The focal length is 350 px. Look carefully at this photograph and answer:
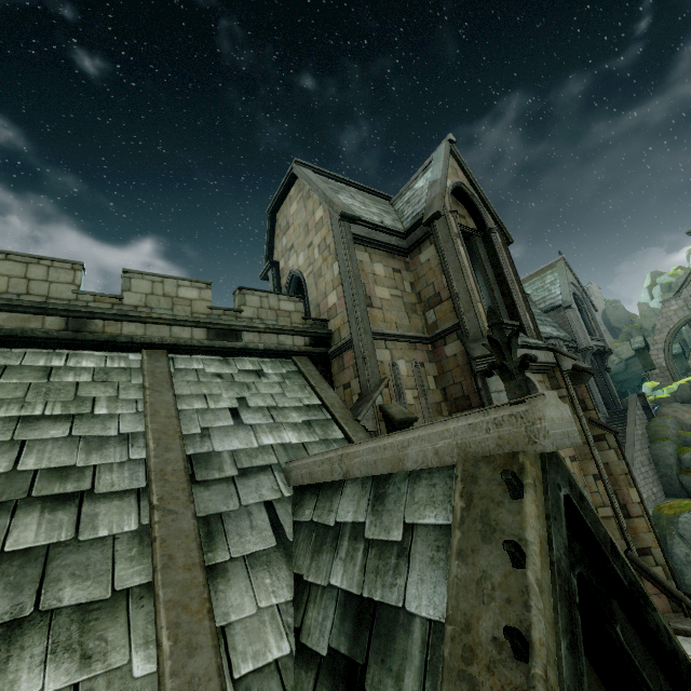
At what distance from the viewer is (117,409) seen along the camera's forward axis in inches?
266

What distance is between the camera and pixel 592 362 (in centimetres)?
3181

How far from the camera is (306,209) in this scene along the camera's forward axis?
1418 cm

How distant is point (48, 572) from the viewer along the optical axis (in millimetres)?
4078

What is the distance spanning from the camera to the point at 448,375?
1117cm

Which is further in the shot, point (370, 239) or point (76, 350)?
point (370, 239)

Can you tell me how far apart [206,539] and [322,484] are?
5.97 feet

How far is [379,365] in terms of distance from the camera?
10266mm

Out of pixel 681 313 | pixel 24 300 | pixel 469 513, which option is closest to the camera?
pixel 469 513

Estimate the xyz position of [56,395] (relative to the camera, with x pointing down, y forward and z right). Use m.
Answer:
(0.96, 6.58, -5.50)

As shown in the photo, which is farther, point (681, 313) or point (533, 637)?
point (681, 313)

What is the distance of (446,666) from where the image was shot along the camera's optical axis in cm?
247

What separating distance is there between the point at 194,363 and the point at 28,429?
3.70m

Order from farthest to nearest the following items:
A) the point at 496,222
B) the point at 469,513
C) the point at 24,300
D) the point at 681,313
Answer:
the point at 681,313 → the point at 496,222 → the point at 24,300 → the point at 469,513

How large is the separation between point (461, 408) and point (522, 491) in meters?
8.40

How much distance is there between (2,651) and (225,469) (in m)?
3.19

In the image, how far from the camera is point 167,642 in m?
3.73

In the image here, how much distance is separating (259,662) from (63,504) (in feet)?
11.1

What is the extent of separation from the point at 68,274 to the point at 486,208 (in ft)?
46.2

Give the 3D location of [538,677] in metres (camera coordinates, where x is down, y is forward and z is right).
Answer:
(1.94, 2.02, 1.13)

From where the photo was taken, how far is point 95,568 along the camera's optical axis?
4.27m

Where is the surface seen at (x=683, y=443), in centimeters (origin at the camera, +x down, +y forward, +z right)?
(676, 2391, 2342)

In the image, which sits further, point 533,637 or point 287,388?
point 287,388
